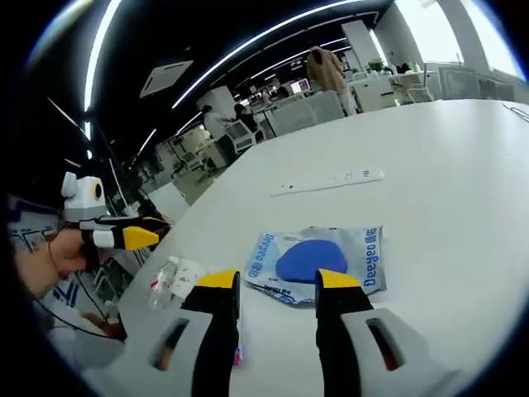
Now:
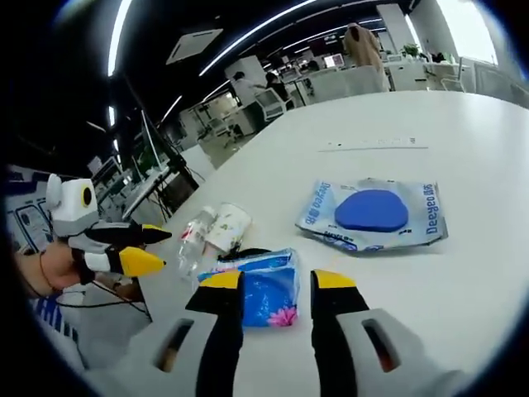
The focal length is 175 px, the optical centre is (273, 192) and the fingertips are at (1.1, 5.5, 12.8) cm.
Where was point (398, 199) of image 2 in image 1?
[338, 249]
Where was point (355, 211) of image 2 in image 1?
[294, 263]
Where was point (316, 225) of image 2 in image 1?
[259, 278]
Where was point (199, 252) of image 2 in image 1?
[167, 299]
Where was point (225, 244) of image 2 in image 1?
[184, 294]
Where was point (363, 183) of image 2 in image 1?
[305, 232]
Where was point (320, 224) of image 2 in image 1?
[262, 277]
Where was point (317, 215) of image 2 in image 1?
[260, 268]
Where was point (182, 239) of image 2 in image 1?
[152, 288]
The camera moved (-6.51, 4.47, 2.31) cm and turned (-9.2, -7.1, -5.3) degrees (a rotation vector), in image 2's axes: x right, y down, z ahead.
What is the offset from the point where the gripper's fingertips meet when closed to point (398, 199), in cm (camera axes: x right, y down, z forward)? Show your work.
Match in image 1: (338, 249)
Lens distortion: too large to triangulate
Estimated depth ≈ 20.5 cm
Right of the camera ≈ 18.1 cm
Down from the camera ≈ 1.0 cm
Offset = (right, down, depth) - fingertips = (18.1, 1.0, 20.5) - (1.1, 5.5, 12.8) = (17.0, -4.5, 7.7) cm
If I closed now, would that point be between the fingertips? no
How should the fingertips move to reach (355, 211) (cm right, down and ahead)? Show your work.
Match in image 1: (294, 263)
Lens distortion: too large to triangulate
Estimated depth ≈ 23.4 cm
Right of the camera ≈ 11.9 cm
Down from the camera ≈ 2.7 cm
Offset = (right, down, depth) - fingertips = (11.9, 2.7, 23.4) - (1.1, 5.5, 12.8) = (10.8, -2.8, 10.6) cm
If I closed now, would that point be between the fingertips? no
